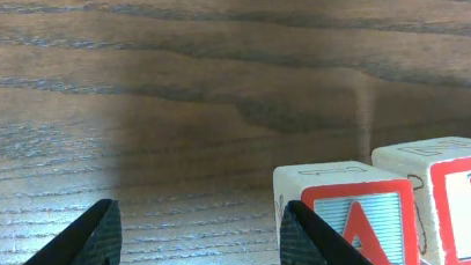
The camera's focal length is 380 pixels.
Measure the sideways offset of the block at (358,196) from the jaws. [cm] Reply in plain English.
Around 4.1 cm to the right.
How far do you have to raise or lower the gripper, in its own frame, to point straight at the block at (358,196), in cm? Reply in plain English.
I'd say 0.6 cm up.
